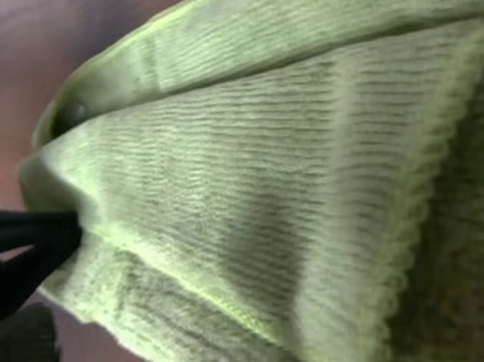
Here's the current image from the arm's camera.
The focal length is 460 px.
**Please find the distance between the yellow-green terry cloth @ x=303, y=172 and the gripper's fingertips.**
about 3.8 centimetres

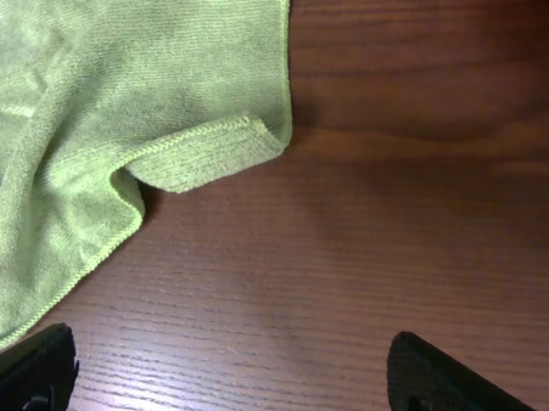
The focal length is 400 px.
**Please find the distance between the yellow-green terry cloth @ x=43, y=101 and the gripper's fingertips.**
about 17.0 centimetres

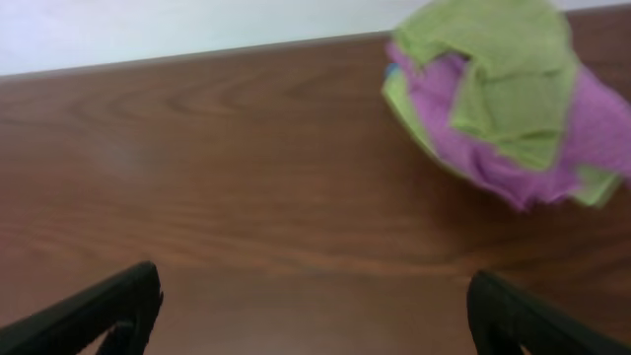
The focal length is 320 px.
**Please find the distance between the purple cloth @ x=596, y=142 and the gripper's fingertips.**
about 30.1 centimetres

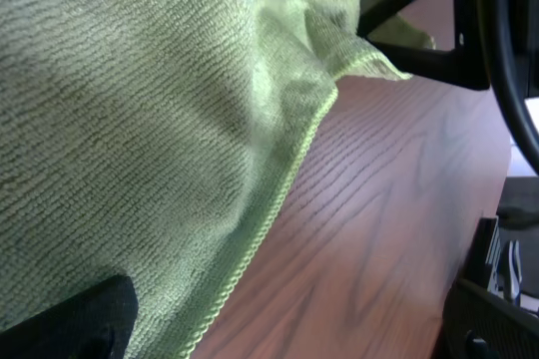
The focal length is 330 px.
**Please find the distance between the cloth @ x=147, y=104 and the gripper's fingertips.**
about 7.1 centimetres

